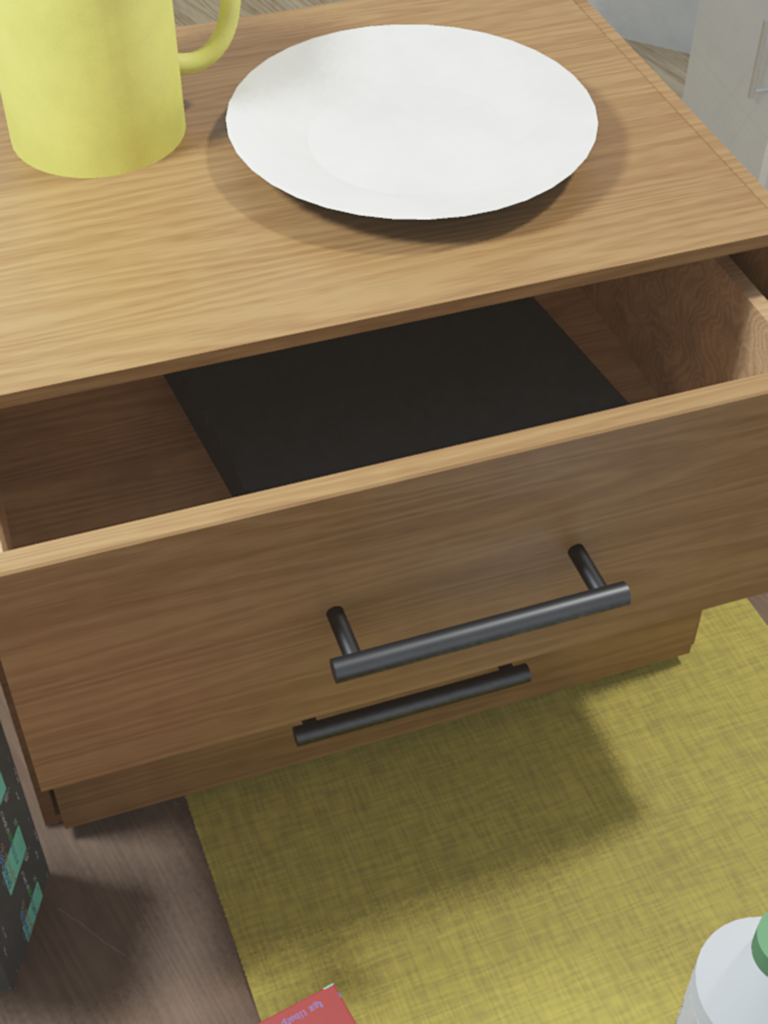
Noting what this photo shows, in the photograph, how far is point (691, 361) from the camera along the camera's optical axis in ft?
2.476

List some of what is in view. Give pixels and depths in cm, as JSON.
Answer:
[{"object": "plate", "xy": [412, 121], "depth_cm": 71.9}]

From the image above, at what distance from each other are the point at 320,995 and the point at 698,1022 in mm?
169

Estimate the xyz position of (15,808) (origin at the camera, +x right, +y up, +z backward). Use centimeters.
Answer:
(-18.5, -14.9, -70.6)

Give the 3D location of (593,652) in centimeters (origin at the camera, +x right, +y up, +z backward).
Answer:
(12.4, -8.3, -83.3)

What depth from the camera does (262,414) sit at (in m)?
0.748

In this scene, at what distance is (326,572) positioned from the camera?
581 mm

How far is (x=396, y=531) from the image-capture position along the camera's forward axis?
0.578 m

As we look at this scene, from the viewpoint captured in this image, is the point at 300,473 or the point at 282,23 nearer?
the point at 300,473

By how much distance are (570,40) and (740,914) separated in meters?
0.489

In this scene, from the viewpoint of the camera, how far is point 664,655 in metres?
0.861

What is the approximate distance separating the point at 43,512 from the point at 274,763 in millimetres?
196

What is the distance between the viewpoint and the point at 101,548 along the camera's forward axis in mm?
530

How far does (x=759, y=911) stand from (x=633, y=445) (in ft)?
1.021

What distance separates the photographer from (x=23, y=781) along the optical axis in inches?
32.11

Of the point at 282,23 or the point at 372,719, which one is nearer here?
the point at 372,719

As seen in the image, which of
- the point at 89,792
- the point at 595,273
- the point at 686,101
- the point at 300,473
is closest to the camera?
the point at 595,273

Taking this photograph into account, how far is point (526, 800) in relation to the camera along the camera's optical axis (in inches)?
31.72
